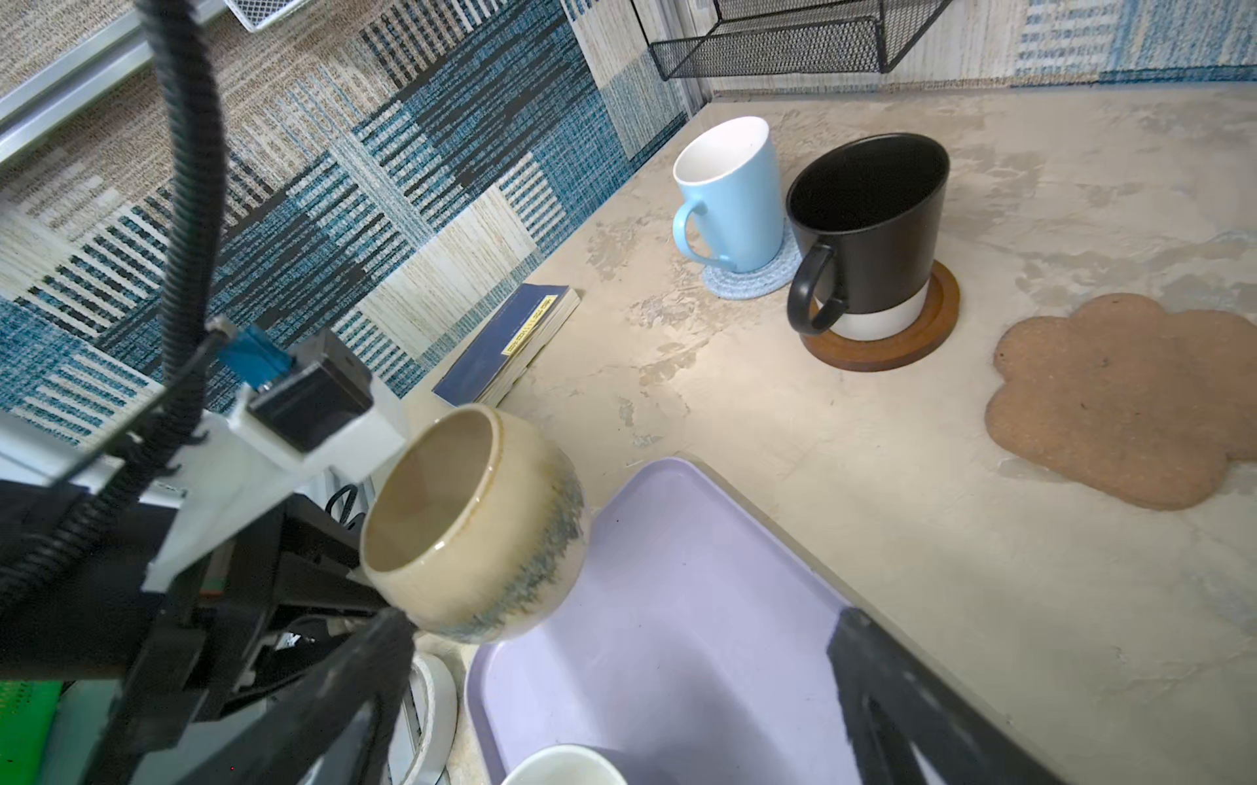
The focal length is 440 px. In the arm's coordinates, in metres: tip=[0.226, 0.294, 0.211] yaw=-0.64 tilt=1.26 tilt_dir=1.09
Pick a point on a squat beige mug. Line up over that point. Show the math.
Squat beige mug: pixel (478, 521)
Where the gripper would land: (786, 747)
Offset right in the picture: about -0.081 m
Offset up in the picture: about 0.060 m
Picture right, in the arm's axes = (cos(yaw), sin(yaw)) = (cos(-0.64), sin(-0.64)) = (0.802, -0.597)
Picture up, in the arm's axes = (-sin(yaw), cos(yaw)) = (0.597, 0.802)
Move = offset right * picture right + offset up * picture up = -0.081 * (0.802, -0.597) + 0.060 * (0.597, 0.802) = (-0.029, 0.096) m
Goal = tip + move = (0.226, 0.294) + (-0.029, 0.096) = (0.197, 0.390) m
Length of the move = sqrt((-0.029)^2 + 0.096^2) = 0.100 m
Lined up to begin with (within 0.02 m)? 0.100 >= 0.02, so no
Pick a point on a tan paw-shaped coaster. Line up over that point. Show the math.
Tan paw-shaped coaster: pixel (1123, 401)
Where the gripper would land: (786, 747)
Offset right in the picture: about 0.212 m
Offset up in the picture: about 0.128 m
Picture right, in the arm's axes = (cos(yaw), sin(yaw)) = (cos(-0.64), sin(-0.64)) = (0.802, -0.597)
Picture up, in the arm's axes = (-sin(yaw), cos(yaw)) = (0.597, 0.802)
Move = offset right * picture right + offset up * picture up = 0.212 * (0.802, -0.597) + 0.128 * (0.597, 0.802) = (0.246, -0.024) m
Goal = tip + move = (0.226, 0.294) + (0.246, -0.024) = (0.472, 0.270) m
Length of the move = sqrt(0.246^2 + (-0.024)^2) = 0.247 m
Lined up to begin with (within 0.02 m)? 0.247 >= 0.02, so no
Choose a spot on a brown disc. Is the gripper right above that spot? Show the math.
Brown disc: pixel (853, 355)
Where the gripper would land: (786, 747)
Offset right in the picture: about 0.104 m
Offset up in the picture: about 0.207 m
Picture right, in the arm's axes = (cos(yaw), sin(yaw)) = (cos(-0.64), sin(-0.64)) = (0.802, -0.597)
Picture up, in the arm's axes = (-sin(yaw), cos(yaw)) = (0.597, 0.802)
Move = offset right * picture right + offset up * picture up = 0.104 * (0.802, -0.597) + 0.207 * (0.597, 0.802) = (0.207, 0.104) m
Goal = tip + move = (0.226, 0.294) + (0.207, 0.104) = (0.433, 0.398) m
Length of the move = sqrt(0.207^2 + 0.104^2) = 0.232 m
Lined up (within 0.02 m)? 0.232 >= 0.02, so no
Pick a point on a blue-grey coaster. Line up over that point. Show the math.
Blue-grey coaster: pixel (761, 282)
Where the gripper would land: (786, 747)
Offset right in the picture: about 0.063 m (as if seen from straight overhead; perspective puts the point's pixel left of the landing spot)
Offset up in the picture: about 0.320 m
Picture right, in the arm's axes = (cos(yaw), sin(yaw)) = (cos(-0.64), sin(-0.64)) = (0.802, -0.597)
Picture up, in the arm's axes = (-sin(yaw), cos(yaw)) = (0.597, 0.802)
Move = offset right * picture right + offset up * picture up = 0.063 * (0.802, -0.597) + 0.320 * (0.597, 0.802) = (0.242, 0.219) m
Goal = tip + move = (0.226, 0.294) + (0.242, 0.219) = (0.468, 0.513) m
Length of the move = sqrt(0.242^2 + 0.219^2) = 0.326 m
Lined up to begin with (within 0.02 m)? 0.326 >= 0.02, so no
